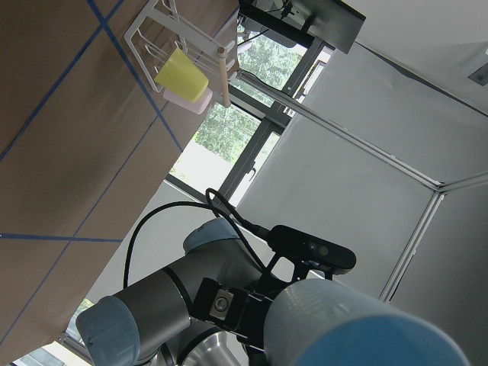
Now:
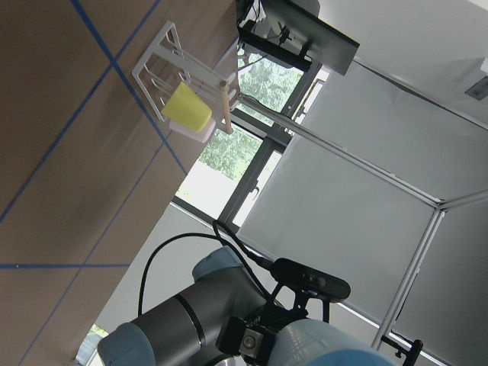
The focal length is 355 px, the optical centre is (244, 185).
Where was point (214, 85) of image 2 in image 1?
[212, 52]
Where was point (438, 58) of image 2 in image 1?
[443, 41]
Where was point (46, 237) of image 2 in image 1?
[32, 207]
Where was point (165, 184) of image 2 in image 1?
[158, 159]
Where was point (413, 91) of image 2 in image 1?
[416, 75]
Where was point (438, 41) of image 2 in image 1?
[444, 23]
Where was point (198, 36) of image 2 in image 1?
[196, 2]
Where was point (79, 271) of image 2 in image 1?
[69, 244]
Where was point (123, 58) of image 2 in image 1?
[114, 20]
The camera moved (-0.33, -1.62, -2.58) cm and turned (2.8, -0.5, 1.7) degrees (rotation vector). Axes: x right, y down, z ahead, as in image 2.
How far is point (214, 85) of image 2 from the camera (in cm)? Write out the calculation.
Match in image 1: (212, 52)
Lens distortion: small
With the camera's turn undone = (212, 52) rotated by (-2.8, 0.5, -1.7) degrees = (212, 72)
Shift in y = 72 - 85 = -13 px
Pixels from centre = 72 - 185 = -113 px
Depth = (focal length * move down - pixels from centre * move ahead) / shift = (355 * (-1.62) - (-113) * (-2.58)) / (-13) = (-575.1 - 291.54) / (-13) = -866.64 / (-13) = 66.7 cm
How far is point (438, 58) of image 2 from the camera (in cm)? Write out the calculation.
Match in image 1: (443, 41)
Lens distortion: small
With the camera's turn undone = (443, 41) rotated by (-2.8, 0.5, -1.7) degrees = (439, 54)
Shift in y = 54 - 58 = -4 px, too small to triangulate
Depth by eye ≈ 239.4 cm
